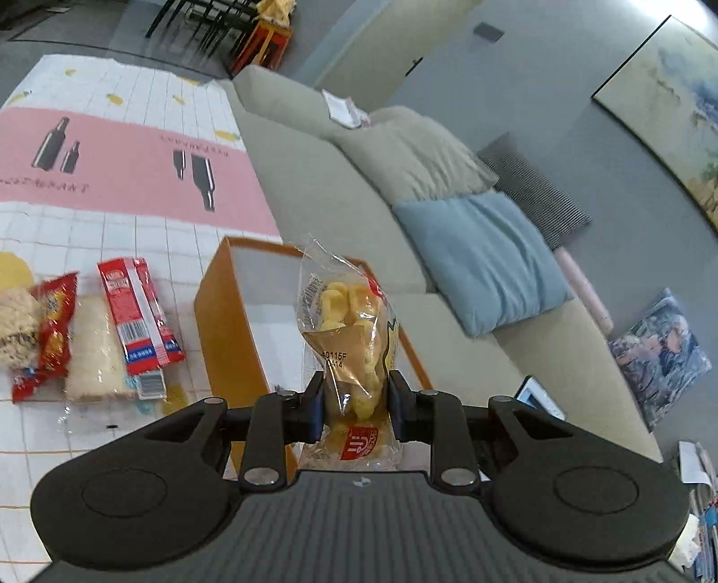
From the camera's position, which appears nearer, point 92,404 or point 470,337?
point 92,404

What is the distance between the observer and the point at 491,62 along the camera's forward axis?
1.177 meters

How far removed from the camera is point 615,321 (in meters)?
0.880

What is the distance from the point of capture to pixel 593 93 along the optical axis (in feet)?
2.888

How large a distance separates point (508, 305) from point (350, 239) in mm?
418

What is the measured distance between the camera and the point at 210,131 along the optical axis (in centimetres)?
63.0

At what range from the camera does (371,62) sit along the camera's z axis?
7.289ft

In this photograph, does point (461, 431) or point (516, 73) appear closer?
point (461, 431)

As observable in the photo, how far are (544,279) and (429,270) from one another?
0.330 metres

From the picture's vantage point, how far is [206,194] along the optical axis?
49.7cm

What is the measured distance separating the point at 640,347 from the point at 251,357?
1068mm

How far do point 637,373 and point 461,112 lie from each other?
1266 mm

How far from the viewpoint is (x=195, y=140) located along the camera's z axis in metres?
0.571

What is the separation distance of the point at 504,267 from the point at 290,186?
0.556 metres

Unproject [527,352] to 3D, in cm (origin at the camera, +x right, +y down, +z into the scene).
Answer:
(47.9, 15.0, 87.1)

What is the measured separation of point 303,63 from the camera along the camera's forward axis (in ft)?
6.697

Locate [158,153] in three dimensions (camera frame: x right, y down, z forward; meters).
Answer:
(-0.356, -0.260, 0.474)

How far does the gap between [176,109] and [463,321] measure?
2.732 ft

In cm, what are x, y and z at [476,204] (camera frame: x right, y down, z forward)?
(34.6, -28.5, 92.9)

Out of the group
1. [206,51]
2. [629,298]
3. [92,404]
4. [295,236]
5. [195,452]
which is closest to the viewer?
[195,452]

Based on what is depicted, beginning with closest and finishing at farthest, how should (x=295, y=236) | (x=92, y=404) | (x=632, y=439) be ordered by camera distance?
1. (x=92, y=404)
2. (x=295, y=236)
3. (x=632, y=439)

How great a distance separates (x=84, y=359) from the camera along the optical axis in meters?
0.212

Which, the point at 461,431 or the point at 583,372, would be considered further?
the point at 583,372
